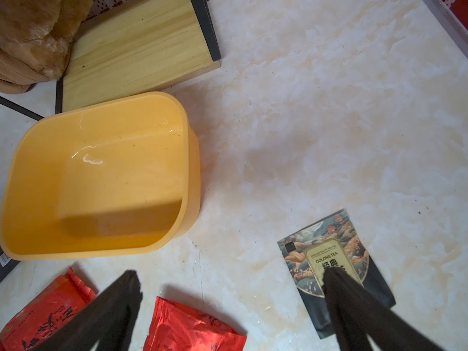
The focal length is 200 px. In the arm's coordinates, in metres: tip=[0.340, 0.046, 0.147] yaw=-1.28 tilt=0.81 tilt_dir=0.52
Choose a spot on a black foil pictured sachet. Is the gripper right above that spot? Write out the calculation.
Black foil pictured sachet: pixel (329, 234)
Where the gripper would land: (259, 261)
Gap right in the picture ≈ 0.077 m
Gap up in the picture ≈ 0.027 m
Picture right, in the arm's axes = (cos(yaw), sin(yaw)) = (cos(-1.28), sin(-1.28)) = (0.287, -0.958)
Picture up, in the arm's axes = (-sin(yaw), cos(yaw)) = (0.958, 0.287)
Move = gap right · picture right + gap up · picture up = 0.077 · (0.287, -0.958) + 0.027 · (0.958, 0.287) = (0.048, -0.066) m
Target = tip + move = (0.340, 0.046) + (0.048, -0.066) = (0.388, -0.020) m
Distance to move = √(0.048² + (-0.066)²) = 0.082 m
Lined up (within 0.02 m)? 0.082 ≥ 0.02, so no
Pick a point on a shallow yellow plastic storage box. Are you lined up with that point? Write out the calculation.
Shallow yellow plastic storage box: pixel (103, 190)
Where the gripper would land: (259, 261)
Gap right in the picture ≈ -0.225 m
Gap up in the picture ≈ 0.085 m
Picture right, in the arm's axes = (cos(yaw), sin(yaw)) = (cos(-1.28), sin(-1.28)) = (0.287, -0.958)
Picture up, in the arm's axes = (-sin(yaw), cos(yaw)) = (0.958, 0.287)
Move = gap right · picture right + gap up · picture up = -0.225 · (0.287, -0.958) + 0.085 · (0.958, 0.287) = (0.017, 0.240) m
Target = tip + move = (0.340, 0.046) + (0.017, 0.240) = (0.357, 0.286) m
Distance to move = √(0.017² + 0.240²) = 0.241 m
Lined up (within 0.02 m)? 0.241 ≥ 0.02, so no
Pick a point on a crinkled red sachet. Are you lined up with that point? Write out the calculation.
Crinkled red sachet: pixel (185, 329)
Where the gripper would land: (259, 261)
Gap right in the picture ≈ -0.080 m
Gap up in the picture ≈ -0.064 m
Picture right, in the arm's axes = (cos(yaw), sin(yaw)) = (cos(-1.28), sin(-1.28)) = (0.287, -0.958)
Picture up, in the arm's axes = (-sin(yaw), cos(yaw)) = (0.958, 0.287)
Move = gap right · picture right + gap up · picture up = -0.080 · (0.287, -0.958) + (-0.064) · (0.958, 0.287) = (-0.084, 0.058) m
Target = tip + move = (0.340, 0.046) + (-0.084, 0.058) = (0.256, 0.104) m
Distance to move = √((-0.084)² + 0.058²) = 0.102 m
Lined up (within 0.02 m)? 0.102 ≥ 0.02, so no
